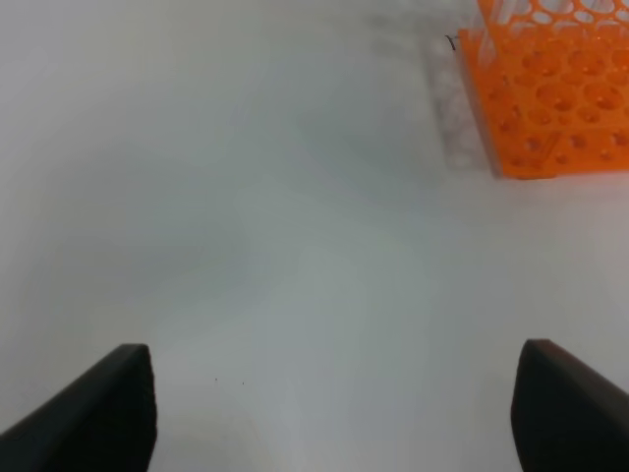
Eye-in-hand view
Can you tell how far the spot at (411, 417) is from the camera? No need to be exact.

The spot at (411, 417) sits 352 millimeters from the camera.

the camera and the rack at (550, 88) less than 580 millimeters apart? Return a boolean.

True

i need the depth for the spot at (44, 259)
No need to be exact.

The range from the camera to the spot at (44, 259) is 403 millimeters.

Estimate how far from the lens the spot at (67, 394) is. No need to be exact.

From the lens, the spot at (67, 394) is about 97 millimeters away.

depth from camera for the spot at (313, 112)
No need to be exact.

Measured from the camera, the spot at (313, 112) is 505 millimeters away.

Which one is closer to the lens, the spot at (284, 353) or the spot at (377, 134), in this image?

In this photo, of the spot at (284, 353) and the spot at (377, 134), the one closer to the camera is the spot at (284, 353).

